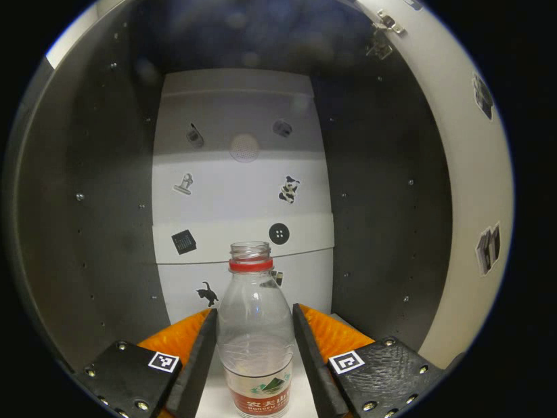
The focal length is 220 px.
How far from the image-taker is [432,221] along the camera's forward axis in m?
0.174

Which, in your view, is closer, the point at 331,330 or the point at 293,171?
the point at 331,330

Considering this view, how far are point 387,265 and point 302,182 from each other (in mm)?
207

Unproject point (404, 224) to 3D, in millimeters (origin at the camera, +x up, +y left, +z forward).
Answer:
(-21, -144, 215)

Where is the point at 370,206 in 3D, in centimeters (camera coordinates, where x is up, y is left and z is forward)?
(0.2, -12.6, 27.5)

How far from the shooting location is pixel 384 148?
0.235 meters

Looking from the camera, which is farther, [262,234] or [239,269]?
[262,234]

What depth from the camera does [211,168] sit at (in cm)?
31.4

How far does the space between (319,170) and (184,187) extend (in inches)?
9.20

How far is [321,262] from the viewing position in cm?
36.7

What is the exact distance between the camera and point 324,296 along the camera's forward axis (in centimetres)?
36.9

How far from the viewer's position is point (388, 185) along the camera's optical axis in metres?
0.238

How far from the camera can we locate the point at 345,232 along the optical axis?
0.336 metres

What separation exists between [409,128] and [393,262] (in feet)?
0.577

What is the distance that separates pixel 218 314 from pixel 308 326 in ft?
0.199

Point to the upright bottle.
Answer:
(256,336)

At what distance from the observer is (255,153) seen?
13.30 inches

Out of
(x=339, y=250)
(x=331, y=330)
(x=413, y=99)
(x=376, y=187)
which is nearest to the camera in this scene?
(x=331, y=330)
